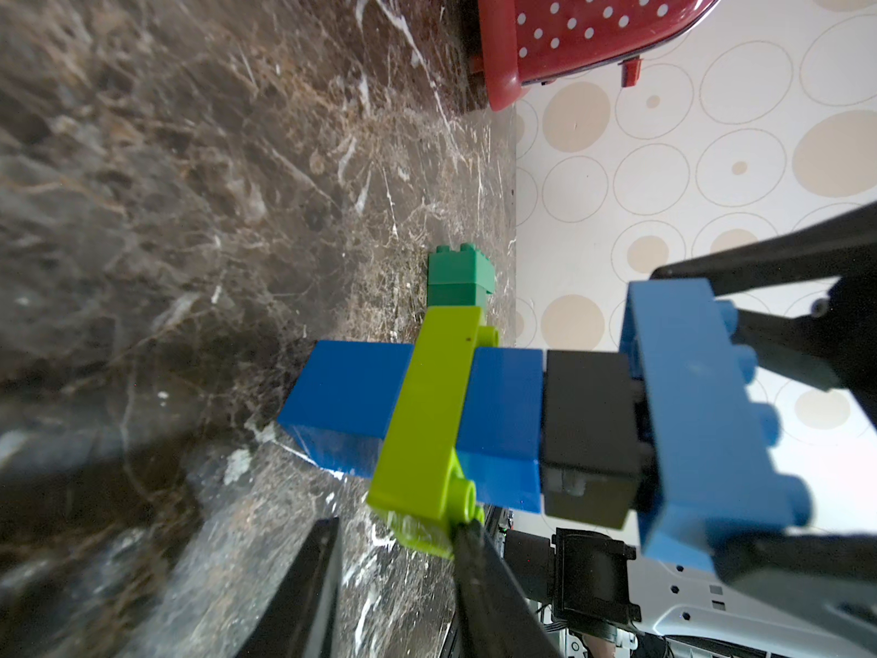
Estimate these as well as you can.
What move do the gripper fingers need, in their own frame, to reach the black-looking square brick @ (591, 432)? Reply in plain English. Looks like 4 cm to the right, 3 cm up and 0 cm forward.
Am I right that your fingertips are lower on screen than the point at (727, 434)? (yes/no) Yes.
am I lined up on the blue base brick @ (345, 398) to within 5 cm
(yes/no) Yes.
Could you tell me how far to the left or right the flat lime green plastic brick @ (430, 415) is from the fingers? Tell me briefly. Roughly 1 cm to the right.
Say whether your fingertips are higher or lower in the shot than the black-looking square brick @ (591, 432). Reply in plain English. In the shot, the fingertips appear lower than the black-looking square brick @ (591, 432).
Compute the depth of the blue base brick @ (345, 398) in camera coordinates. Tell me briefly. 11 cm or so.
